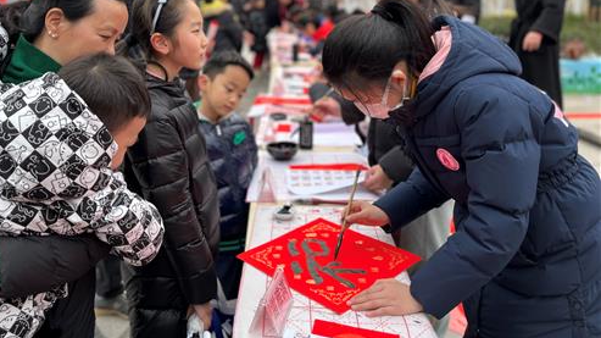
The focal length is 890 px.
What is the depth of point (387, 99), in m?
1.945
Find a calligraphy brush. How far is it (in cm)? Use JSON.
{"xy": [346, 215], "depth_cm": 226.6}
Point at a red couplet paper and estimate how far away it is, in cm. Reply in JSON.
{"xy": [323, 266], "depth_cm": 212.9}
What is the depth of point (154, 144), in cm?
215.2
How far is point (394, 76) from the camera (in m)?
1.908
